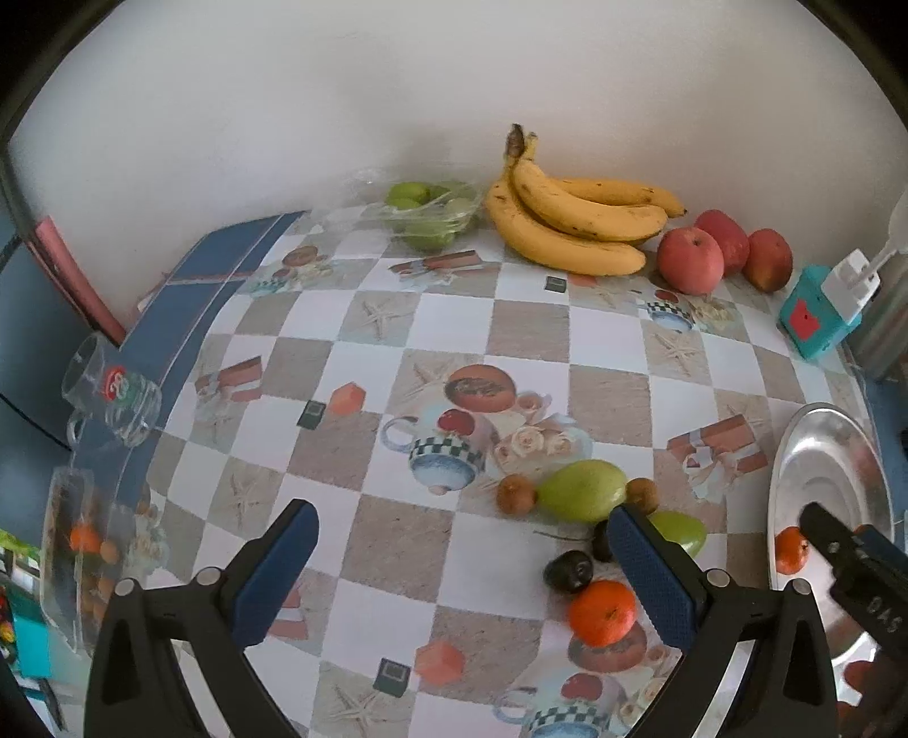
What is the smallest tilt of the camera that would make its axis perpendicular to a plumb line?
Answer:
55°.
